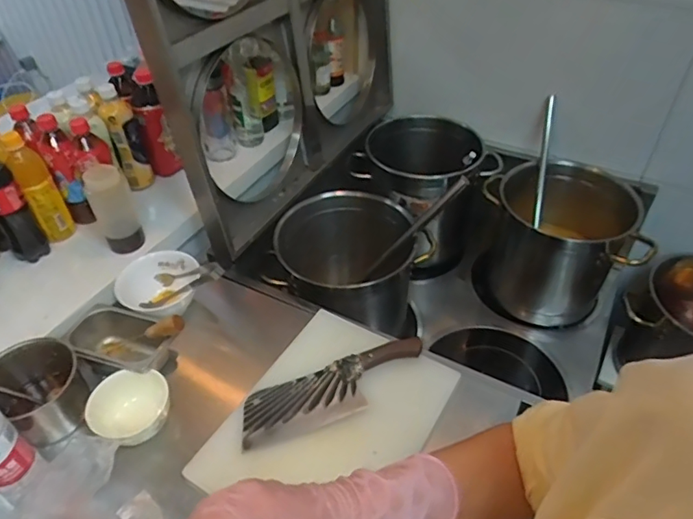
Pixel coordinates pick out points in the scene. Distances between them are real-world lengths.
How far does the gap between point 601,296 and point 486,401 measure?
28.11 inches

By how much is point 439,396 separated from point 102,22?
205.0 cm

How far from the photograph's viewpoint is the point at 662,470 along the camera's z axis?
0.816 ft

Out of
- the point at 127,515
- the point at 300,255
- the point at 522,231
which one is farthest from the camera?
the point at 300,255

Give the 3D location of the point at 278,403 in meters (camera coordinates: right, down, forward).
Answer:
(-0.103, 0.216, 0.783)

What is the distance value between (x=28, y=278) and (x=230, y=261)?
14.31 inches

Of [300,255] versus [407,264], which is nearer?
[407,264]

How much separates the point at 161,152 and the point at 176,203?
0.124 metres

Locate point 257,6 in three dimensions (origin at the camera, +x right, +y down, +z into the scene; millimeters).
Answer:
(-183, -524, 1076)

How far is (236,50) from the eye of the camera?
1.206 meters

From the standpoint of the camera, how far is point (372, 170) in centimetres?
134.9

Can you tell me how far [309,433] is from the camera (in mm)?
750

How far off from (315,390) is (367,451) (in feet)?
0.396

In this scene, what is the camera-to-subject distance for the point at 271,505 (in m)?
0.322

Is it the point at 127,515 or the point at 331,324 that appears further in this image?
the point at 331,324

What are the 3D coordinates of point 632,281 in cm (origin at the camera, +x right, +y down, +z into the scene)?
(81.6, 6.2, 148.5)

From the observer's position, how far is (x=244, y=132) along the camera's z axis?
1.231 metres

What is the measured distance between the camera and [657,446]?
0.252 m

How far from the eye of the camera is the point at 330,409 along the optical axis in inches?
30.45

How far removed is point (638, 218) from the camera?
4.303ft

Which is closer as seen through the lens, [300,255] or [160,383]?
[160,383]

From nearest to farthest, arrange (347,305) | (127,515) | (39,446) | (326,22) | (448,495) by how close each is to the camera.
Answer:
(448,495) < (127,515) < (39,446) < (347,305) < (326,22)

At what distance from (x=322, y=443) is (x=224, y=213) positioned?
0.482 meters
